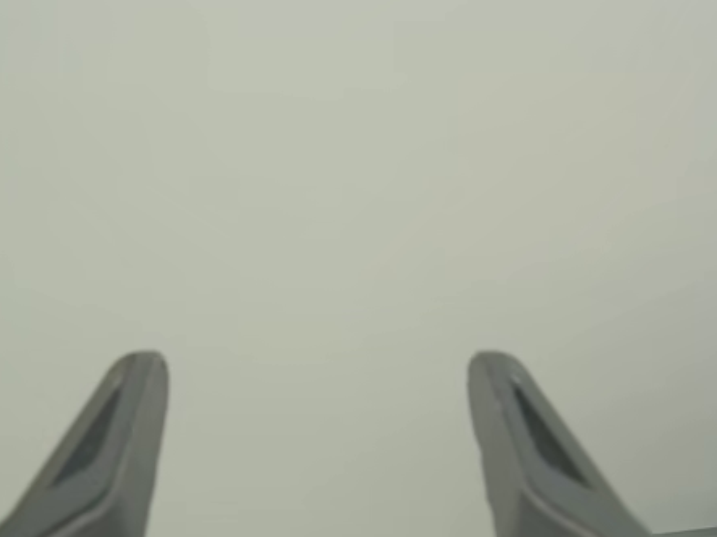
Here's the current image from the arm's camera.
Question: Along the viewing direction, how far away is the partition at (x=277, y=169) in inches? Roughly is fine.
Answer: 27 in

Question: Along the viewing direction, how far away is pixel (x=59, y=139) in inches? Roughly is fine.
Answer: 25 in

Question: Along the viewing direction, how far away is pixel (x=384, y=20) in inches? Roughly is fine.
Answer: 26 in

Question: Along the viewing direction, how far away is pixel (x=468, y=520) in inches? Roughly is fine.
Answer: 32 in

